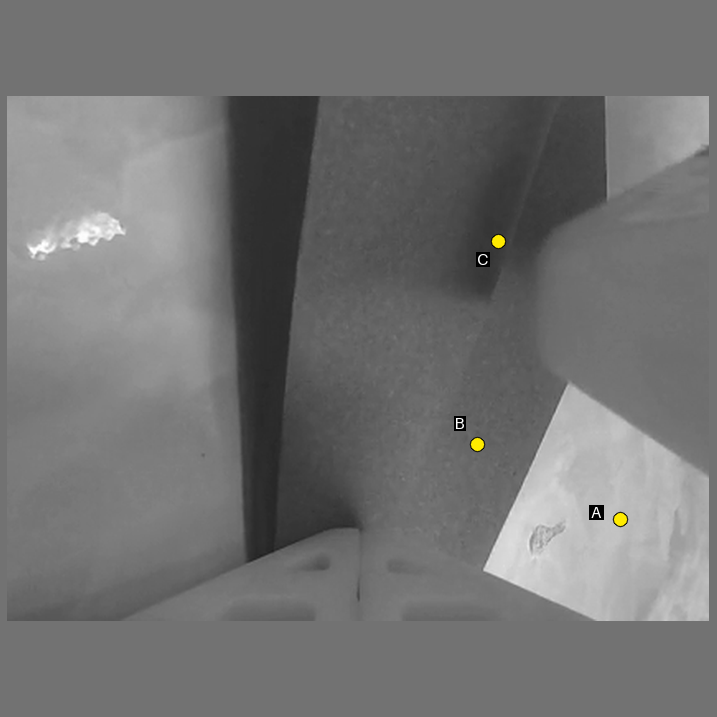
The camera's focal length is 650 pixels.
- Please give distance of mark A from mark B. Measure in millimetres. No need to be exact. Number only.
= 73
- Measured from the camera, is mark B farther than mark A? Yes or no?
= No
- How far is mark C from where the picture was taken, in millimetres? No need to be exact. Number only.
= 105
